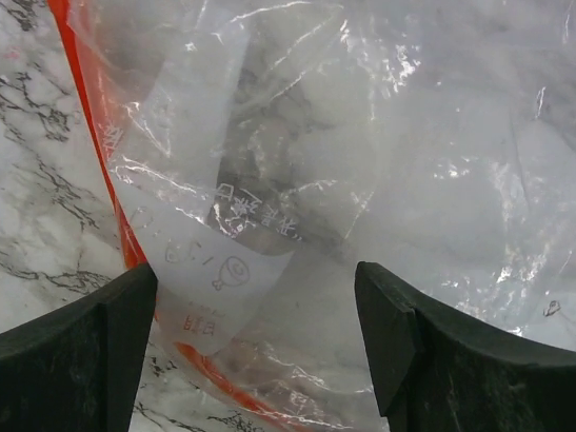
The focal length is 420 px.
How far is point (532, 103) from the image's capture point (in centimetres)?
17.9

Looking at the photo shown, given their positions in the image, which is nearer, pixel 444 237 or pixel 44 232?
pixel 44 232

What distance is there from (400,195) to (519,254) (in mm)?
63

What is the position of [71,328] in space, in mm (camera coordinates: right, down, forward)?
(-46, 24, 85)

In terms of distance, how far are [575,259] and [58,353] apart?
21.0cm

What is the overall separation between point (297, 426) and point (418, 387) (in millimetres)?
114

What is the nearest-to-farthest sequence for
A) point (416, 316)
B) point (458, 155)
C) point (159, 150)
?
point (416, 316), point (159, 150), point (458, 155)

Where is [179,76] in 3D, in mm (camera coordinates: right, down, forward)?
(-42, -54, 158)

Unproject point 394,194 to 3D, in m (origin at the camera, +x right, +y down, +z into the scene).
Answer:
(0.045, -0.009, 0.176)

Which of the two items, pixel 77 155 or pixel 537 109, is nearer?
pixel 77 155

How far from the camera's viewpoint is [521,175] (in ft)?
0.600

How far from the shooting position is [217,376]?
0.583 ft

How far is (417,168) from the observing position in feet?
0.577

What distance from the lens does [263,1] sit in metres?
0.158

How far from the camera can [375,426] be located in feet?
0.626

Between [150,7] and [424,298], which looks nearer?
[424,298]

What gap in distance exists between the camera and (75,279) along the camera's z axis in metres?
0.164

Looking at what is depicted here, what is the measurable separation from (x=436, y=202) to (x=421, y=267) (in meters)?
0.029

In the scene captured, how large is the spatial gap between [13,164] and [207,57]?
0.086m

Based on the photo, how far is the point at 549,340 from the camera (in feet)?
0.645

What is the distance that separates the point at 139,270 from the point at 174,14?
9.7 cm

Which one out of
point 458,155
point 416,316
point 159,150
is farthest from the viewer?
point 458,155

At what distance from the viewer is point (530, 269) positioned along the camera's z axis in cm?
19.0
